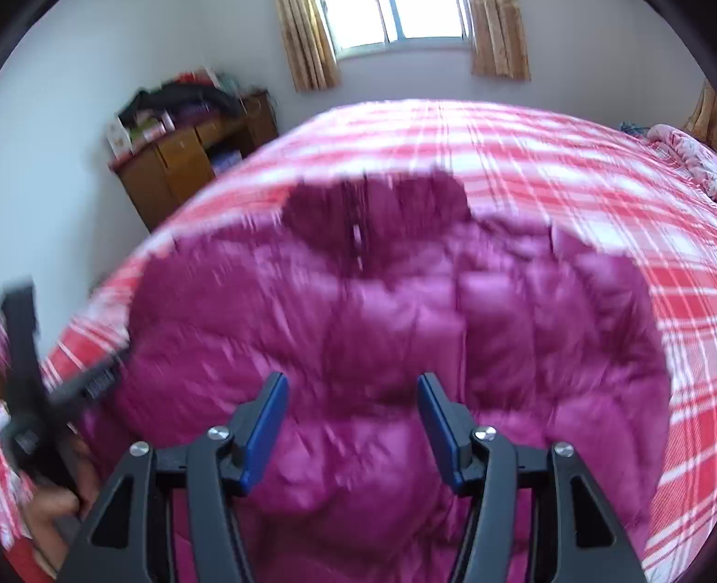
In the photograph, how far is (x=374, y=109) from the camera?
2.882 ft

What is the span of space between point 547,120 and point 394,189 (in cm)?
86.0

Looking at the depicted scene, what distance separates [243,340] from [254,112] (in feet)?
6.836

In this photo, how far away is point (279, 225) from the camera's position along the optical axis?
0.900 feet

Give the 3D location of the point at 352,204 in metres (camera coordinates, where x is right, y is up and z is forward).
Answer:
(-0.005, 0.075, 0.235)

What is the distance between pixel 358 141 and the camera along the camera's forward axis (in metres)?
0.541

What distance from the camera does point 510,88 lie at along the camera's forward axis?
1235 mm

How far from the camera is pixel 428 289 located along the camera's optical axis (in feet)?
0.583

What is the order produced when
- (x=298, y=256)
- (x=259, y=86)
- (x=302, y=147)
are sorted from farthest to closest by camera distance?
(x=259, y=86) > (x=302, y=147) > (x=298, y=256)

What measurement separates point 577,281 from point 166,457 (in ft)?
0.741

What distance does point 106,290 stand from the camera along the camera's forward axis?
0.321 meters

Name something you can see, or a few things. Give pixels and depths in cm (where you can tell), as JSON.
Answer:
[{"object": "jacket", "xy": [404, 314], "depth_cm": 15.8}, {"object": "pink blanket", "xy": [682, 147]}]

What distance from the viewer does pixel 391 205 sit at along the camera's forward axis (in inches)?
9.03

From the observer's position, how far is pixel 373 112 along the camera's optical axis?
817 mm

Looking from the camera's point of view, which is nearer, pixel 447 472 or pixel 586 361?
pixel 447 472

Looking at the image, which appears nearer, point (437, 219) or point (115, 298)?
point (437, 219)

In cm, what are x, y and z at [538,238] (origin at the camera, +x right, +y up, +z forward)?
(14.8, 4.5, 19.6)

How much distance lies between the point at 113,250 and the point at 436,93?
2314 mm
